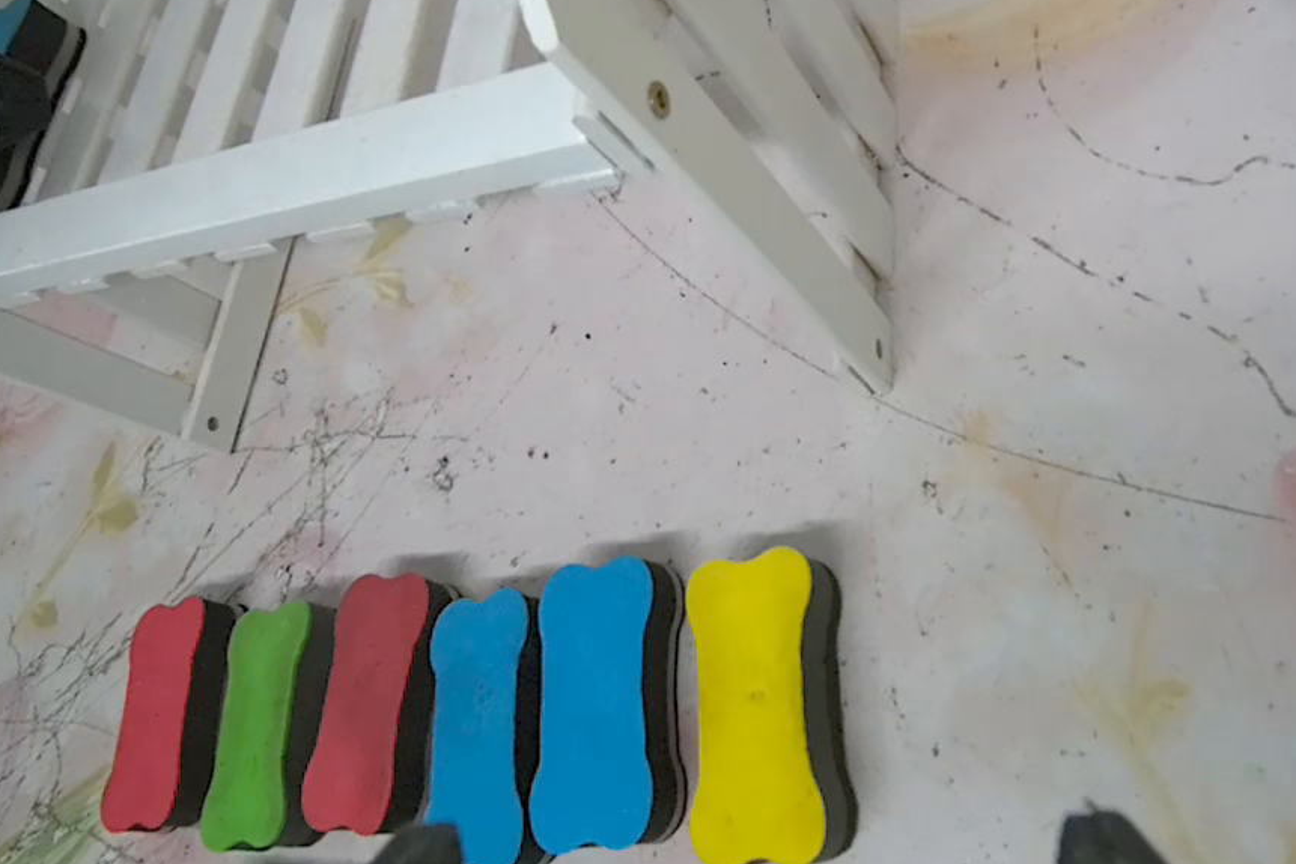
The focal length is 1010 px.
(1) need width of the yellow-topped eraser seen at column 766, row 605
In m, please. Roughly is fine.
Solution: 0.04
